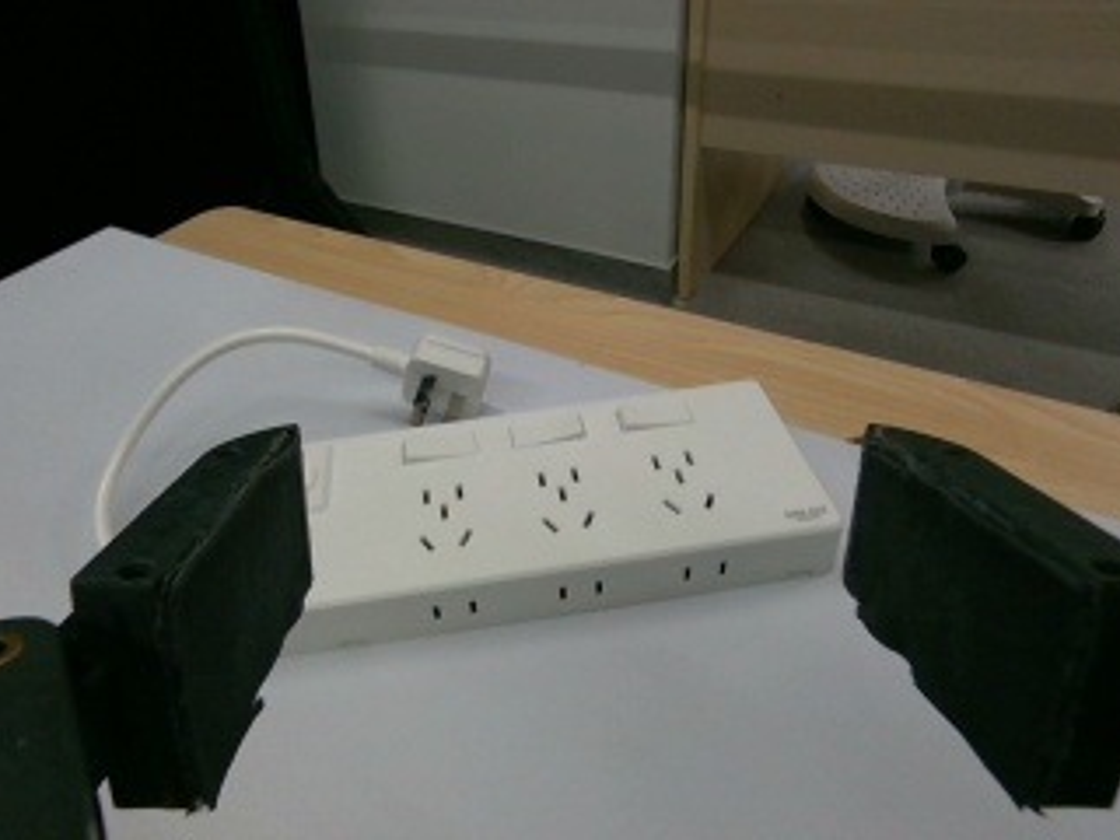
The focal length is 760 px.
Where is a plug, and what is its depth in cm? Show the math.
Pixel: (446, 383)
Edge pixels: (404, 381), (488, 381)
Span in pixels = 488 − 404 = 84 px
Real span ≈ 3.8 cm
Depth = focal length × real span ÷ span in pixels = 760 × 3.8 ÷ 84 = 34.4 cm
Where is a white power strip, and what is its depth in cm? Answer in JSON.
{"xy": [600, 505], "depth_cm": 27.5}
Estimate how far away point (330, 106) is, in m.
1.756
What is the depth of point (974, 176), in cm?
118.8
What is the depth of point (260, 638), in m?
0.083
